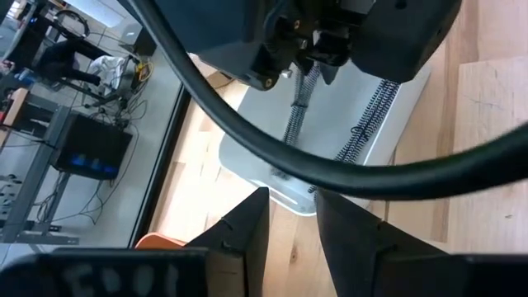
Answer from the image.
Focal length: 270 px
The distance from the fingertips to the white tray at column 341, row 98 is 20 cm.
